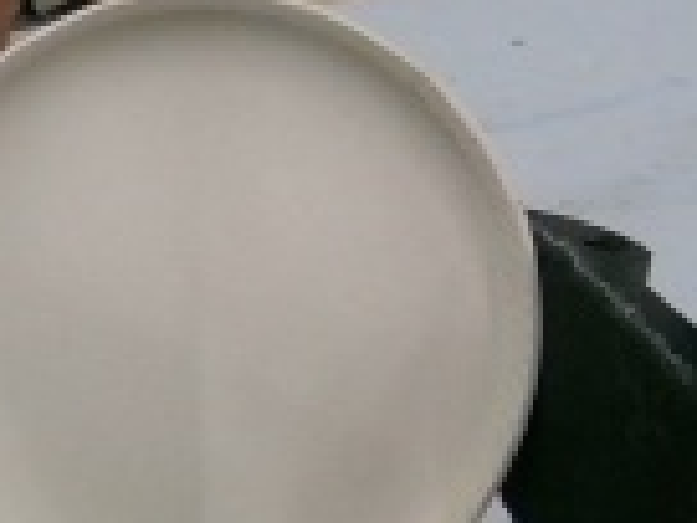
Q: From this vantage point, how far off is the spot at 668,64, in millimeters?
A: 511 mm
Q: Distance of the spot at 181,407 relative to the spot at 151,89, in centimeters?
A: 2.8 cm
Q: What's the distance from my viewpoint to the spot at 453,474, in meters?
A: 0.098 m
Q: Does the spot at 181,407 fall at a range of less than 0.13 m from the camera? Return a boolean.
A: true
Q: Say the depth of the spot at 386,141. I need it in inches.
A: 3.9 in
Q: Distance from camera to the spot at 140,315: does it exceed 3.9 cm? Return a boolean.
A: true
